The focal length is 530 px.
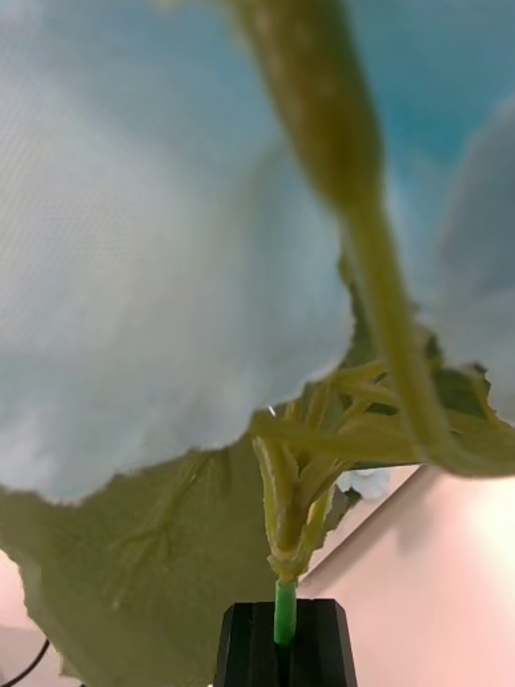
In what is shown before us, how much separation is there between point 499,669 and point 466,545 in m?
0.115

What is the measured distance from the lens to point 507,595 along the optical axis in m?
0.387

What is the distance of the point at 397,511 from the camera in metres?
0.565

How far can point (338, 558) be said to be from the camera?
0.587 metres

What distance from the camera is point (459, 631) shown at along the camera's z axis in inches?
15.58

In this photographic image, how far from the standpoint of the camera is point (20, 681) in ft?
8.585

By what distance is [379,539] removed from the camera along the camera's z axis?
1.817 ft

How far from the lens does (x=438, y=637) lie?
408 millimetres

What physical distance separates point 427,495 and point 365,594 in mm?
120

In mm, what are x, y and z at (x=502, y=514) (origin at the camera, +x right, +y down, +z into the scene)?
(216, 151, 448)

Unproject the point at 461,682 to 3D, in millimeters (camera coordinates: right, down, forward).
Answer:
(148, 246, 365)

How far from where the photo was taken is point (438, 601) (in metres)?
0.434
